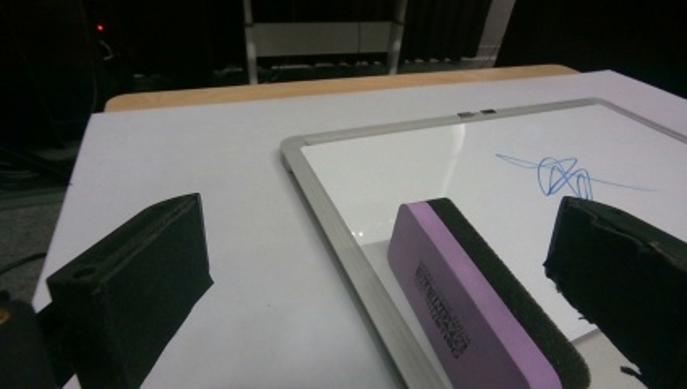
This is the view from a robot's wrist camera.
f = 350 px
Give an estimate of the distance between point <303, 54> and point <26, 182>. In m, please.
Approximately 1.224 m.

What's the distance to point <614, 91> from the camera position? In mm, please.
Approximately 534 mm.

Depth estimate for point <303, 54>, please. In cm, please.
Approximately 173.6 cm.

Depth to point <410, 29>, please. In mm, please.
Approximately 2161 mm.

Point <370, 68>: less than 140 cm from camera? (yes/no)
No.

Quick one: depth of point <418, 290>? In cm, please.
Approximately 19.1 cm.

